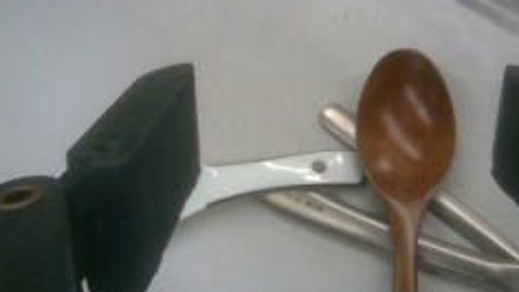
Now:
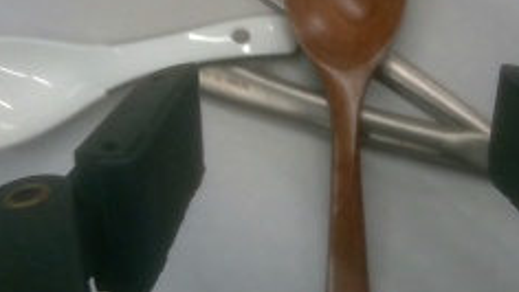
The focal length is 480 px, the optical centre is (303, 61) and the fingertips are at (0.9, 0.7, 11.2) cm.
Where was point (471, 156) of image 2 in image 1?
[511, 285]
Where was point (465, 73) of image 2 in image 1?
[503, 211]
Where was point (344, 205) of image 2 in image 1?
out of view
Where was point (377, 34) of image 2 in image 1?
[431, 173]
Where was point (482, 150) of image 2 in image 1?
out of view
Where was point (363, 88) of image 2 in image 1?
[420, 218]
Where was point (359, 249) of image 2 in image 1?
out of view
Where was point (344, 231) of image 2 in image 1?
out of view
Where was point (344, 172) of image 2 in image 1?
[404, 288]
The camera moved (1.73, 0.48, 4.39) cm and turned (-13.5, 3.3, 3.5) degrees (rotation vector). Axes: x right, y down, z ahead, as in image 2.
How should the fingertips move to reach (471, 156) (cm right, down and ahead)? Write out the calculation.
Match in image 1: (511, 285)
Lens distortion: small, but there's too little parallax to triangulate reliably
Estimated depth ≈ 14.7 cm
Right of the camera = (x - centre x) × depth / focal length = (471 - 303) × 14.7 / 480 = 5.1 cm
Down from the camera = (y - centre y) × depth / focal length = (156 - 61) × 14.7 / 480 = 2.9 cm
From the fingertips = (right, down, depth) - fingertips = (5.1, 2.9, 14.7) - (0.9, 0.7, 11.2) = (4.2, 2.2, 3.5) cm
Between the fingers? no
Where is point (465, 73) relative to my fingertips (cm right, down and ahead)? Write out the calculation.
Match in image 1: (503, 211)
Lens distortion: small
With the camera's turn undone = (503, 211) rotated by (13.5, -3.3, -3.5) degrees = (469, 81)
Shift in y = 81 - 73 = 8 px, too small to triangulate
Estimated depth ≈ 16.3 cm
Right of the camera = (x - centre x) × depth / focal length = (465 - 303) × 16.3 / 480 = 5.5 cm
Down from the camera = (y - centre y) × depth / focal length = (73 - 61) × 16.3 / 480 = 0.4 cm
From the fingertips = (right, down, depth) - fingertips = (5.5, 0.4, 16.3) - (0.9, 0.7, 11.2) = (4.6, -0.3, 5.1) cm
Between the fingers? no
